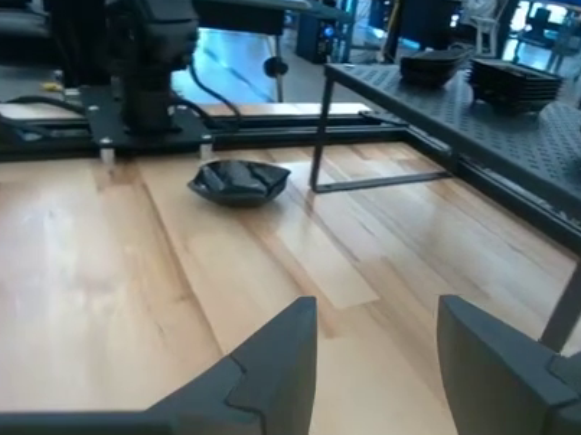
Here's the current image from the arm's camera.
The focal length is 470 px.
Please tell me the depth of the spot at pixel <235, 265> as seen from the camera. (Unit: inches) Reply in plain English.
The depth of the spot at pixel <235, 265> is 15.4 in.
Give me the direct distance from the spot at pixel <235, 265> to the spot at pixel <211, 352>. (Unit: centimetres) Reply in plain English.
The vector from the spot at pixel <235, 265> to the spot at pixel <211, 352> has a length of 9.7 cm.
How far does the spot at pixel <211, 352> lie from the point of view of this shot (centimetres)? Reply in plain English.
Along the camera's viewing axis, the spot at pixel <211, 352> is 30.6 cm out.
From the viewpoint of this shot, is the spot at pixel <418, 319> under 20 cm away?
No.
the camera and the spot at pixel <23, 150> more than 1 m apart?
No.
